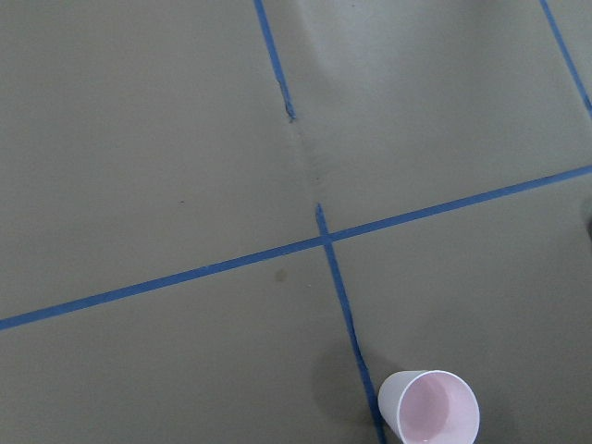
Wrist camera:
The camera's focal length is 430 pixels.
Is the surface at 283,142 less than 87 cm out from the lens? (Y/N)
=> Y.
